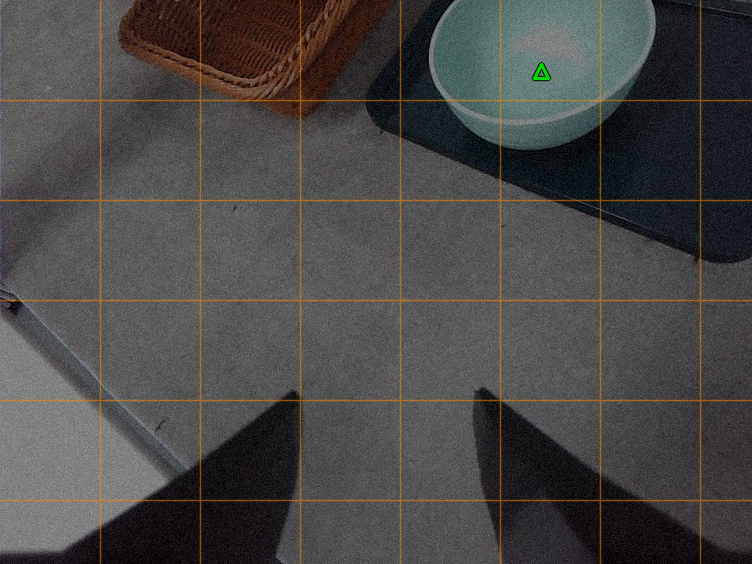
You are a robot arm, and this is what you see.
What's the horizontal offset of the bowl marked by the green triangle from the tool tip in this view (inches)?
right 4.0 inches
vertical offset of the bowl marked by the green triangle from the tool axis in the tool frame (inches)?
up 2.9 inches
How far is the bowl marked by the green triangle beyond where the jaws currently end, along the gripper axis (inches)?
10.6 inches
